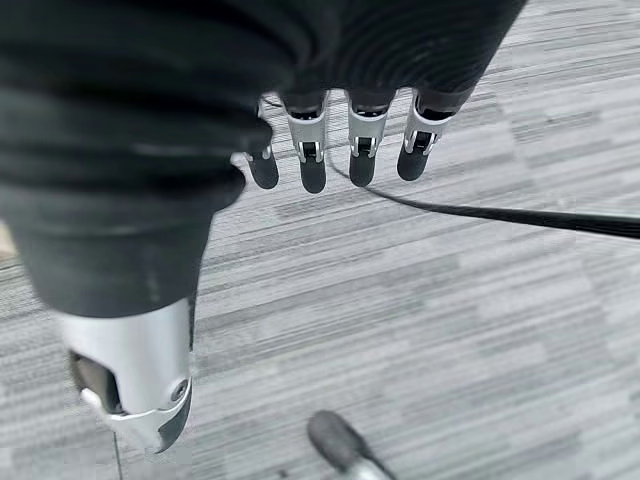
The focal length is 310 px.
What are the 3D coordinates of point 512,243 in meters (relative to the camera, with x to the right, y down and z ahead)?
(0.427, -0.022, 0.652)

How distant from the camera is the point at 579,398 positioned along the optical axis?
0.58 meters

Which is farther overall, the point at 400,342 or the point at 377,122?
the point at 400,342

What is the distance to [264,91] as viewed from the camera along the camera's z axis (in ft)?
0.21

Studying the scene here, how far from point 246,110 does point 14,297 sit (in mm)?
777

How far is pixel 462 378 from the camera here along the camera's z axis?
58.7 cm

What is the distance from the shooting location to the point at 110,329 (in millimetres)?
65

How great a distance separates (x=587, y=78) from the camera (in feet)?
2.46

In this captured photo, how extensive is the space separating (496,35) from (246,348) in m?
0.59

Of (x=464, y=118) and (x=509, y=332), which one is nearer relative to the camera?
(x=509, y=332)

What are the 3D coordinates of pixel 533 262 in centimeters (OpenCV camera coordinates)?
(46.4, 1.7, 64.3)

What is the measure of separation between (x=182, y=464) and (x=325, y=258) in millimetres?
445

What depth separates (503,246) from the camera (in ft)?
2.13

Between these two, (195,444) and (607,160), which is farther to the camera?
(607,160)

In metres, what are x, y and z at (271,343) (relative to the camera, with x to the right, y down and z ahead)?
(-0.061, 0.168, 0.595)

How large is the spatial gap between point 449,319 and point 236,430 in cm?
44.4

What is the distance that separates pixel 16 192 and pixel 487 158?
2.667 ft

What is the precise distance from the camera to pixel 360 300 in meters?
0.62

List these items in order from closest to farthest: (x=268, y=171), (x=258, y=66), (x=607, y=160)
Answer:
(x=258, y=66) → (x=268, y=171) → (x=607, y=160)

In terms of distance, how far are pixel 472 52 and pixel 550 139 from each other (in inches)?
33.54

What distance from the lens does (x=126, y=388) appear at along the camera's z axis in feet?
0.30

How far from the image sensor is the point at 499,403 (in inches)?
22.79

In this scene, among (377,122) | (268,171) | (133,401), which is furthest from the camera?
(268,171)
